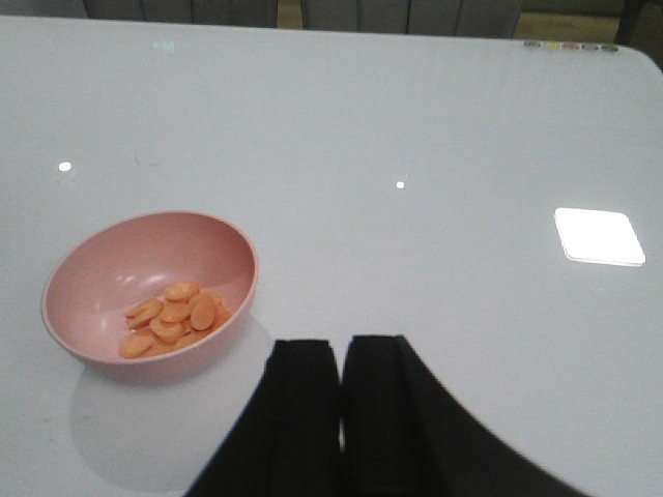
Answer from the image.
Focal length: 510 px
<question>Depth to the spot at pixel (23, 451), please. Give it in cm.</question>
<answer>31.0 centimetres</answer>
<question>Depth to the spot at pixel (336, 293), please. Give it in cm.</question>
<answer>40.1 centimetres</answer>
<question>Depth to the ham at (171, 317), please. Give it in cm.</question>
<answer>35.6 centimetres</answer>
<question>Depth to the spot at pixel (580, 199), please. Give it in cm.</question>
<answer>50.1 centimetres</answer>
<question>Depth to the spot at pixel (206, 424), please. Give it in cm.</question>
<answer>32.4 centimetres</answer>
